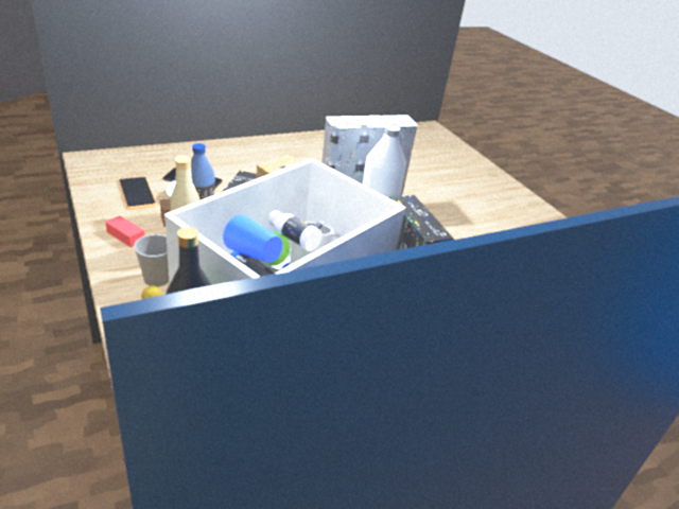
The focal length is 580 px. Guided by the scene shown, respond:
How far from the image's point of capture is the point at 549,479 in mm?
1309

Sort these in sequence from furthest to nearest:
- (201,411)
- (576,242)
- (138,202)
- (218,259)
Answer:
(138,202)
(218,259)
(576,242)
(201,411)

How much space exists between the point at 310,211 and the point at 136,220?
0.426 metres

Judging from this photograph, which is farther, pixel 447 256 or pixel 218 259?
pixel 218 259

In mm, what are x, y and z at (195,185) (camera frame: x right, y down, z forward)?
(-324, -157, 1303)

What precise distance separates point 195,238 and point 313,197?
0.495m

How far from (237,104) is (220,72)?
0.371 feet

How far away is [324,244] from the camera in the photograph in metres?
1.208

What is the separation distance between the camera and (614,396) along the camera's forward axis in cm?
118.9

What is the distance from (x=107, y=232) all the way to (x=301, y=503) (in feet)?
2.595

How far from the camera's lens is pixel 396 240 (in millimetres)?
1194

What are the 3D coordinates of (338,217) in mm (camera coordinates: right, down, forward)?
(-1, -81, 1282)

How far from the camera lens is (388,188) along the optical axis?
1.283 m

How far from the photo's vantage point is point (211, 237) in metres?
1.141

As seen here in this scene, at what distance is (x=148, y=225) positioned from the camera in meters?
1.382

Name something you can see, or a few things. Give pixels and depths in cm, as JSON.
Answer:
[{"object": "block", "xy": [124, 230], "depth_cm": 130.2}, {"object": "bottle", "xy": [296, 230], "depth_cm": 110.3}, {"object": "phone", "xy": [137, 193], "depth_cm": 147.6}, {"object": "cup", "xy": [251, 239], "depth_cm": 101.8}]

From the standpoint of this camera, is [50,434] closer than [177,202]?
No

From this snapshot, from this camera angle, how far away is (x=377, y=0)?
5.796ft
